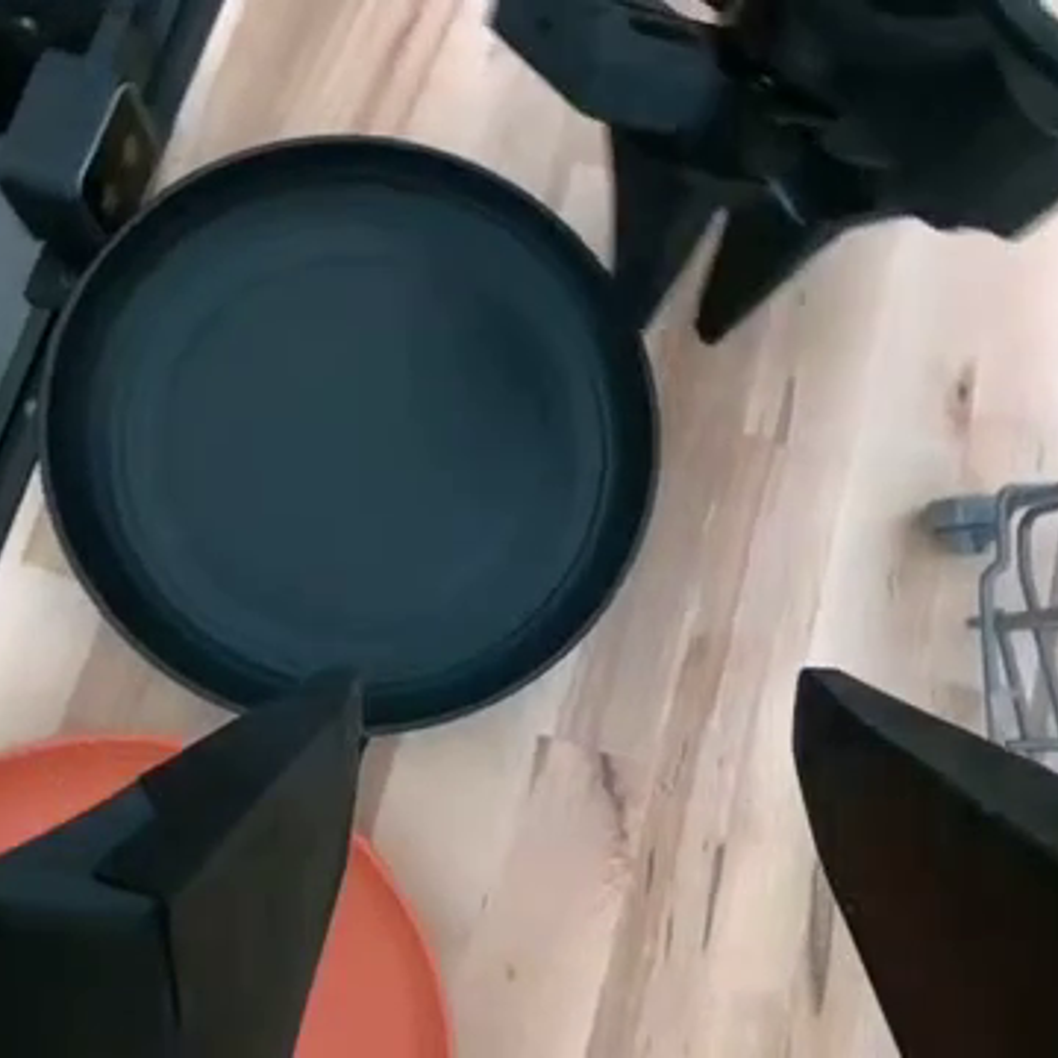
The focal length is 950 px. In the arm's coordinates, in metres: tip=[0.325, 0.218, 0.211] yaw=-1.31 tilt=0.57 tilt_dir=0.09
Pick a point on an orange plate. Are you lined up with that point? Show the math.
Orange plate: at (7, 797)
Going straight down, the gripper lands at: (460, 714)
Offset right in the image ~ -0.134 m
Offset up in the image ~ -0.025 m
Image right, in the arm's axes = (cos(yaw), sin(yaw)) = (cos(-1.31), sin(-1.31)) = (0.258, -0.966)
Image up, in the arm's axes = (-sin(yaw), cos(yaw)) = (0.966, 0.258)
Move = offset right * image right + offset up * image up = -0.134 * (0.258, -0.966) + (-0.025) * (0.966, 0.258) = (-0.059, 0.123) m
Goal = tip + move = (0.325, 0.218) + (-0.059, 0.123) = (0.266, 0.341) m
Distance to move = sqrt((-0.059)**2 + 0.123**2) = 0.136 m
Lined up (within 0.02 m)? 0.136 >= 0.02, so no
